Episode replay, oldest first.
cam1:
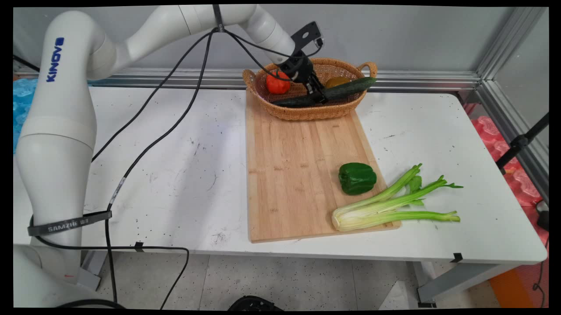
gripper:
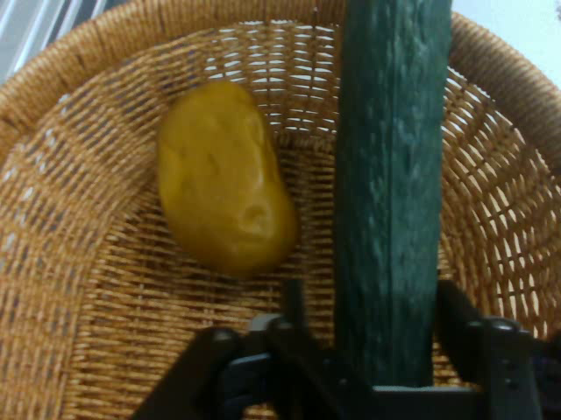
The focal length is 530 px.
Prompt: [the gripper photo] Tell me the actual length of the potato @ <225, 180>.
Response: about 9.1 centimetres

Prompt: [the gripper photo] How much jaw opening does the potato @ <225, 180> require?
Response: about 5.5 centimetres

